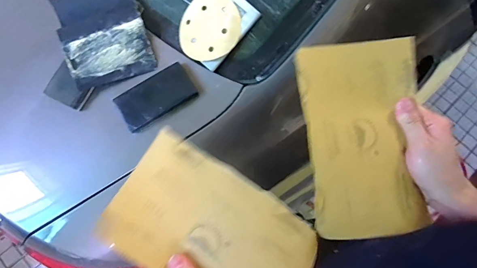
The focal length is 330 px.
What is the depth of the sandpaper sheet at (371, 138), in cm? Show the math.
Edge pixels: (353, 42), (374, 237)
Actual size ≈ 23.3 cm
Size in the image = √((374 − 353)² + (237 − 42)²) = 196 px
Distance = focal length × actual size / size in the image = 330 × 23.3 / 196 = 39.2 cm
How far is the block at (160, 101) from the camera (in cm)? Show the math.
Edge pixels: (122, 116), (189, 76)
Actual size ≈ 13.9 cm
Size in the image = √((189 − 122)² + (116 − 76)²) = 78 px
Distance = focal length × actual size / size in the image = 330 × 13.9 / 78 = 58.8 cm
